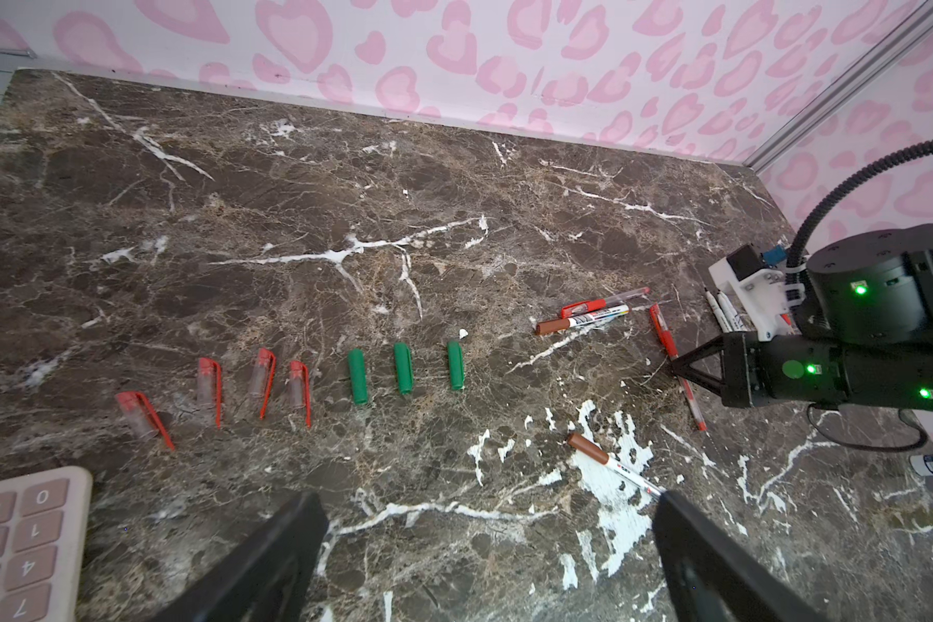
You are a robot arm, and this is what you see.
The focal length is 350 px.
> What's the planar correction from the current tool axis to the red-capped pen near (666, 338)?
Go 23.2 cm right and 13.7 cm down.
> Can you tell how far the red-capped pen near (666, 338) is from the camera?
It's about 43.7 cm away.
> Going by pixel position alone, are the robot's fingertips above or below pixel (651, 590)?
In the 2D image, the robot's fingertips are above pixel (651, 590).
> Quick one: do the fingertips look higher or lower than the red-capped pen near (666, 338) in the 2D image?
In the 2D image, the fingertips appear lower than the red-capped pen near (666, 338).
